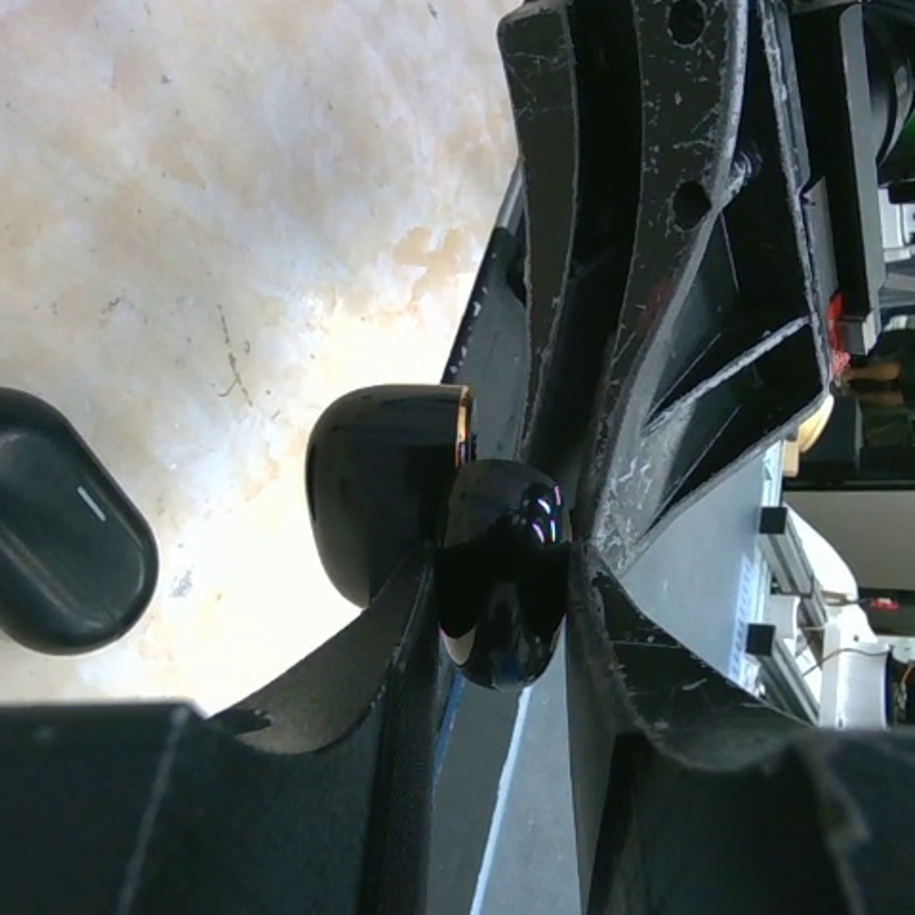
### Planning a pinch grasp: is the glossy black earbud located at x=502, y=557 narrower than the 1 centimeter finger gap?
nope

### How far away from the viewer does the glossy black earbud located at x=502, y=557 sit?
12.7 centimeters

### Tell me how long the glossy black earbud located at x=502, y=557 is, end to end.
3.7 centimeters

